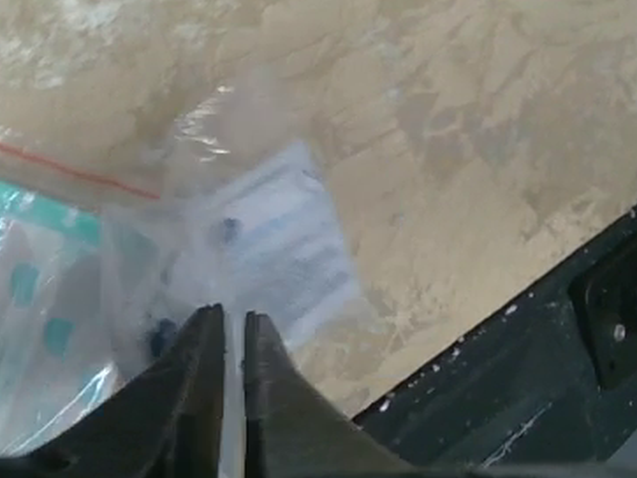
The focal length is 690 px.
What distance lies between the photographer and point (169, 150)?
23.6 centimetres

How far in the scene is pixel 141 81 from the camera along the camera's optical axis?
0.228m

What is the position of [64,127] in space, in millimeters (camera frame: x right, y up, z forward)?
(-82, 36, 214)

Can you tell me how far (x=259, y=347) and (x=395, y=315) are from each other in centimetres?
19.9

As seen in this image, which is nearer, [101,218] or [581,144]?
[101,218]

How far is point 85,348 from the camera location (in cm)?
21.4

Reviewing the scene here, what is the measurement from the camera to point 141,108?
0.752ft

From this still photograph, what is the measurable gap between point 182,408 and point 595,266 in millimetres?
346

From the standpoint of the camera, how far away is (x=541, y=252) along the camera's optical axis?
14.49 inches

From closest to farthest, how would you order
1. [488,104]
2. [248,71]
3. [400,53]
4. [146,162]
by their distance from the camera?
[146,162]
[248,71]
[400,53]
[488,104]

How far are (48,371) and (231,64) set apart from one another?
12.4 centimetres

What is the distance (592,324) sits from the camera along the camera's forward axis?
38.4cm

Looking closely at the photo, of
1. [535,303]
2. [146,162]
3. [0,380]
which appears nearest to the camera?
[0,380]

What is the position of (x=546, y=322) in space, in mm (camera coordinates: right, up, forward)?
(119, -44, 371)

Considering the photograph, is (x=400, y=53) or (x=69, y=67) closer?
(x=69, y=67)

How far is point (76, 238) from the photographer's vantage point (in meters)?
0.207

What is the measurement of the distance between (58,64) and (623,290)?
0.327 meters

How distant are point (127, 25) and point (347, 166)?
10.6 centimetres

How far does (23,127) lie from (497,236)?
22.9 cm

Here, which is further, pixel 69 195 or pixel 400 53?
pixel 400 53

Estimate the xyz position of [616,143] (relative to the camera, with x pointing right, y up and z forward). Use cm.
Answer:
(16.9, 5.5, 40.0)

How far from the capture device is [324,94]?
0.274 metres

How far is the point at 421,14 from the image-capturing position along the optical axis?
0.301 metres
